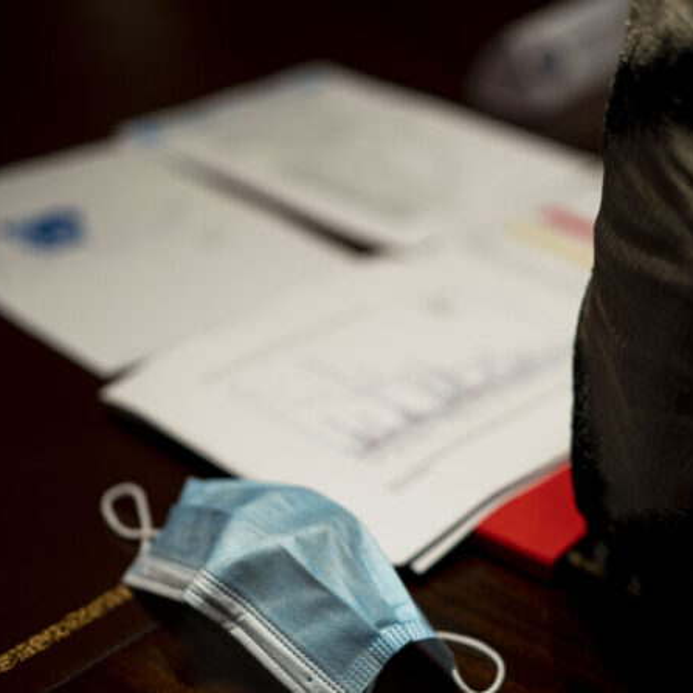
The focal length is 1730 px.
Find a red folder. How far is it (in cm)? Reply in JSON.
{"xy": [535, 526], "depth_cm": 102.2}
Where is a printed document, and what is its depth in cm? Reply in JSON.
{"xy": [396, 377], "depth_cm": 114.3}
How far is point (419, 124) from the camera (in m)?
1.567
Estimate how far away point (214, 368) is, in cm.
113.3
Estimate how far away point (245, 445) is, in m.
1.065
